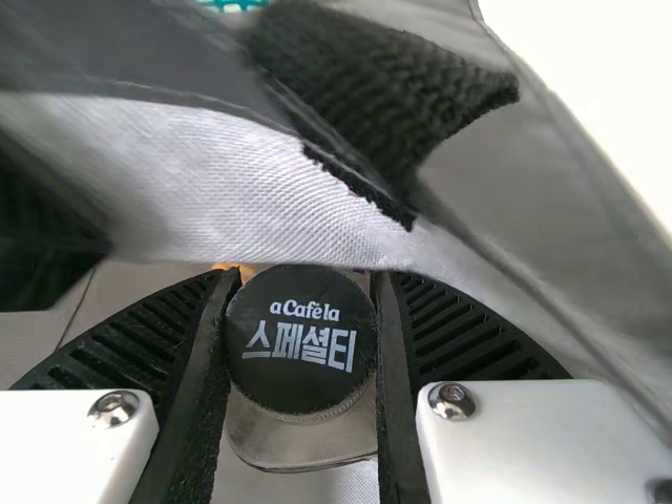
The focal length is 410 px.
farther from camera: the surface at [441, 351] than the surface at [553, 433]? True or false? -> True.
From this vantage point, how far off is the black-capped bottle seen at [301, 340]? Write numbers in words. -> Nine centimetres.
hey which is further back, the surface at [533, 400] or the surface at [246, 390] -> The surface at [246, 390].
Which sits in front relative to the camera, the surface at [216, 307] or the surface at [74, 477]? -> The surface at [74, 477].
